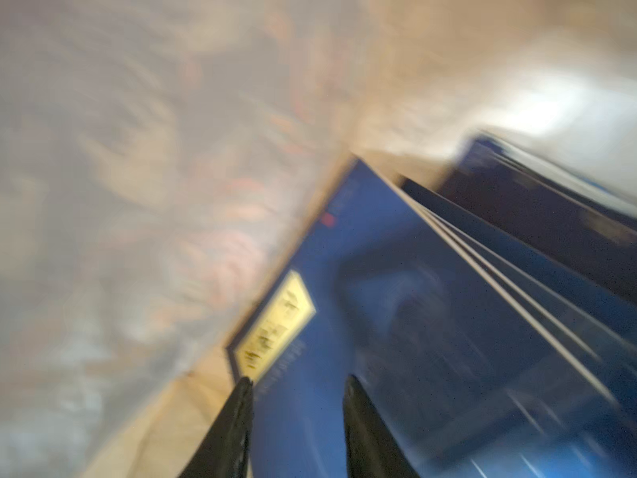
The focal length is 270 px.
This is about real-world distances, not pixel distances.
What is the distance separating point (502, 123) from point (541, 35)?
0.053m

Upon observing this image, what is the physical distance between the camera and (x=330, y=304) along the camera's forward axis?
0.156 m

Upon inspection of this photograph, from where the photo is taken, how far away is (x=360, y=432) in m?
0.072

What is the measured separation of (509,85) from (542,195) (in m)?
0.081

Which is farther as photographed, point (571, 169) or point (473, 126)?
point (473, 126)

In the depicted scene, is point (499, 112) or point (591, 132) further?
point (499, 112)

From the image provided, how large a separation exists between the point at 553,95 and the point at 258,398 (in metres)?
0.253

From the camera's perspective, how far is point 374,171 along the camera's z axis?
17.4 cm

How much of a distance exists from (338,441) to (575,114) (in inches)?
8.04

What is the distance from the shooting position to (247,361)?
0.661 feet

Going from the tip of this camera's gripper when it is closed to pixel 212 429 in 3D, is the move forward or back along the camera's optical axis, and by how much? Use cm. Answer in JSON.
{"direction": "back", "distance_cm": 2.7}

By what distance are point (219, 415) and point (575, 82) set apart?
22.9 centimetres

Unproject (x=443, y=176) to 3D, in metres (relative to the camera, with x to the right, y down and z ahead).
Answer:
(0.091, -0.043, 0.205)

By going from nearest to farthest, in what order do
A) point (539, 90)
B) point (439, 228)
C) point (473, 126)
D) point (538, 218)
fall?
point (439, 228), point (538, 218), point (539, 90), point (473, 126)

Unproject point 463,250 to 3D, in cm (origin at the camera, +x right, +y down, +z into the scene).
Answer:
(6.1, 0.5, 12.0)

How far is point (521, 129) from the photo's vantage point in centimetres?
17.4

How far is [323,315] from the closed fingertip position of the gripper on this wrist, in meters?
0.064

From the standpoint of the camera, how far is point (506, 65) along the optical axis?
0.625ft

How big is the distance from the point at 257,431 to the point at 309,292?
0.091m

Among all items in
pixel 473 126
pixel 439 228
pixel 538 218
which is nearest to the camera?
pixel 439 228

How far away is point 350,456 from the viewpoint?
0.085 metres

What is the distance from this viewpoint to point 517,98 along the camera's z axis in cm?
18.0

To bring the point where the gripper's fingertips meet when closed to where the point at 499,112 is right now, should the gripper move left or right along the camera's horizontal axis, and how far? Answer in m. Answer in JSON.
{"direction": "right", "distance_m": 0.125}

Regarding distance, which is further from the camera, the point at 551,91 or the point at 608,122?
the point at 551,91

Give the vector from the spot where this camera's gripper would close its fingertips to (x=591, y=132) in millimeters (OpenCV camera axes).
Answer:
(147, -102, 55)

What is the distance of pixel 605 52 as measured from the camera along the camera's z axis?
154mm

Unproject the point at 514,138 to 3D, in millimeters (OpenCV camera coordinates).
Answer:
(120, -58, 175)
